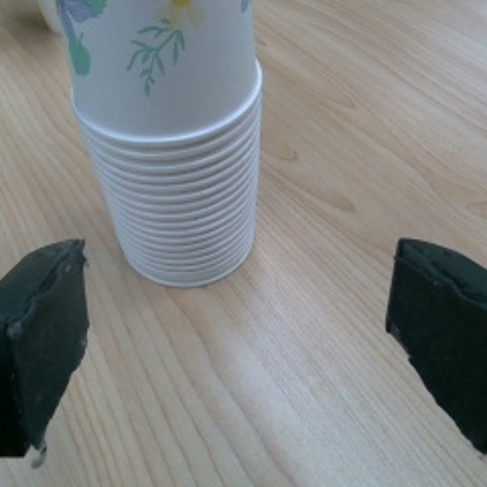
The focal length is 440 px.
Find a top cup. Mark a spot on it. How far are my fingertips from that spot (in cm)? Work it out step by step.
Where the fingertips would meet: pixel (236, 277), depth ~ 11.2 cm
Top cup: pixel (163, 55), depth ~ 12.5 cm
Forward = object depth - fingertip depth = 12.5 - 11.2 = 1.3 cm
Right of the fingertips ~ -2.0 cm
Down from the fingertips ~ -6.2 cm
Total distance = sqrt(forward**2 + right**2 + down**2) = sqrt(1.3**2 + (-2.0)**2 + (-6.2)**2) = 6.6 cm
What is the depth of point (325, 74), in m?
0.319
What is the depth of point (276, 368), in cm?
19.4
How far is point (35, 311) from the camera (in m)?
0.073
